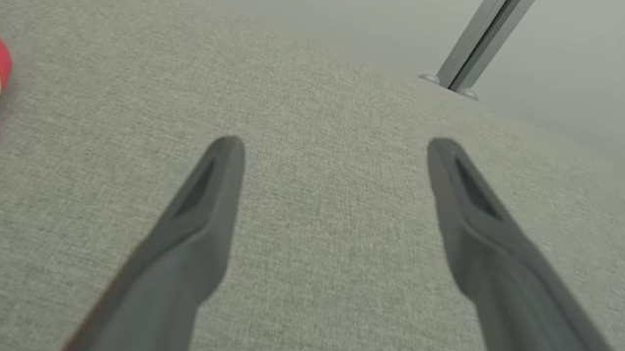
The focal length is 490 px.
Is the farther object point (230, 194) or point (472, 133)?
point (472, 133)

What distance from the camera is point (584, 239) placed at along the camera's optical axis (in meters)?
0.33

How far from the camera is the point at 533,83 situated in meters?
0.73

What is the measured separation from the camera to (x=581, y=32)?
2.164 ft

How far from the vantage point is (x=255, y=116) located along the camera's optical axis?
0.961ft

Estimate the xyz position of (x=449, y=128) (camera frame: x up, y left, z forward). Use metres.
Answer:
(0.037, -0.108, 0.374)

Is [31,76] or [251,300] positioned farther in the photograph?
[31,76]

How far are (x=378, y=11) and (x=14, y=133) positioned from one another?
1.817ft

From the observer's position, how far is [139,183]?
23.0cm

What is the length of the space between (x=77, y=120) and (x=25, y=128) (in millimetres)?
22

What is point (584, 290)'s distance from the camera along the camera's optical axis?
0.29 meters

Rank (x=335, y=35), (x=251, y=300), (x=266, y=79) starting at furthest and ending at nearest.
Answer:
(x=335, y=35), (x=266, y=79), (x=251, y=300)

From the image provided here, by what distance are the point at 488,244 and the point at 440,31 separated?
0.67 meters

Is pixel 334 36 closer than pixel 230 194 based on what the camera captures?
No

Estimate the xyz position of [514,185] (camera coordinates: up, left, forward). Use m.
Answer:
(-0.008, -0.146, 0.342)

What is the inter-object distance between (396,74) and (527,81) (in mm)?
411

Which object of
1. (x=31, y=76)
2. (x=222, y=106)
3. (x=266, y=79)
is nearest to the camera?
(x=31, y=76)

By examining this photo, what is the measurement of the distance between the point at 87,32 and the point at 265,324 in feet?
0.69

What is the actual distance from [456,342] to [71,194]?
0.604 feet

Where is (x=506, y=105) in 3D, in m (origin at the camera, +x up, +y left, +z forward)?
(0.113, -0.314, 0.753)

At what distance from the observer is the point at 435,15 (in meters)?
0.67

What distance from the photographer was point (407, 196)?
0.29 meters

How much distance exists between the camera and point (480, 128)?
0.40 metres
